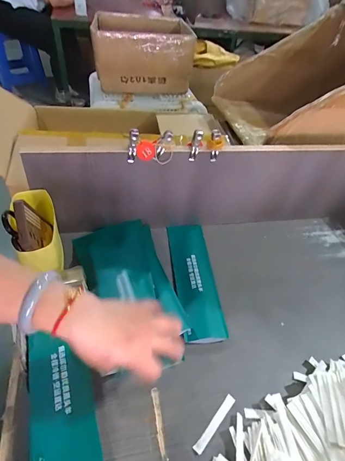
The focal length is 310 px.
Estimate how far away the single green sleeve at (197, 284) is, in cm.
62.1
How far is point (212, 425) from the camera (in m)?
0.447
